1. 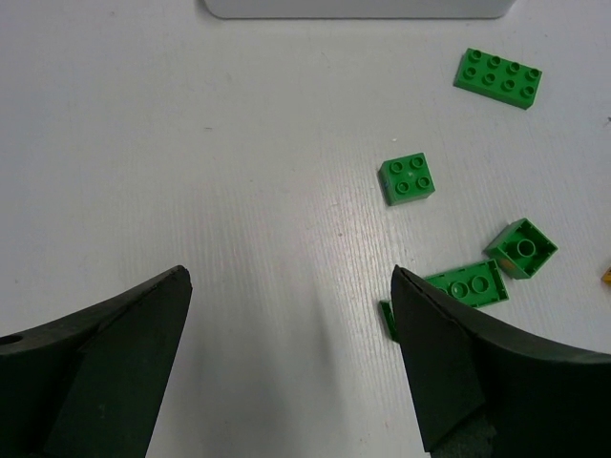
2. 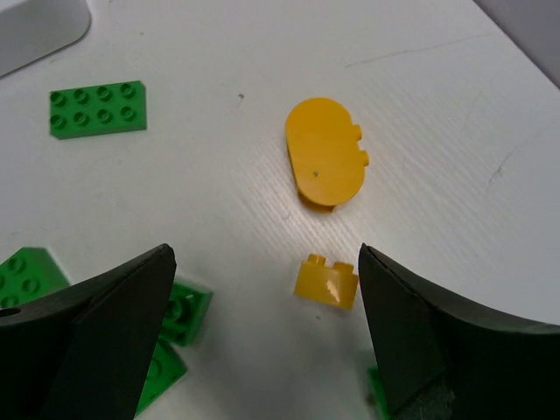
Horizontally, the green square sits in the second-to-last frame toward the right.
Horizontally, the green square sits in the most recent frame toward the left.
